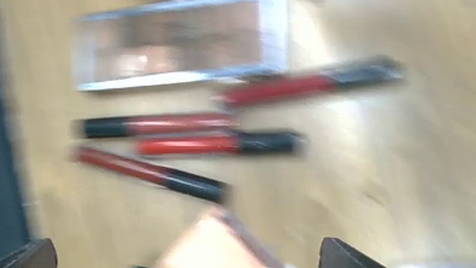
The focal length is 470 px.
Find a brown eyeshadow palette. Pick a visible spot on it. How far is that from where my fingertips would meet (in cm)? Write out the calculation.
Where the fingertips would meet: pixel (185, 250), depth ≈ 14.9 cm
Brown eyeshadow palette: pixel (221, 36), depth ≈ 29.0 cm
Ahead = object depth - fingertip depth = 29.0 - 14.9 = 14.1 cm
Right of the fingertips ≈ 1.6 cm
Down from the fingertips ≈ -11.2 cm
Total distance = sqrt(ahead^2 + right^2 + down^2) = sqrt(14.1^2 + 1.6^2 + (-11.2)^2) = 18.1 cm
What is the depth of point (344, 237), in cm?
27.4
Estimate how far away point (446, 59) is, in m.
0.26
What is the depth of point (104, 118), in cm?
30.4
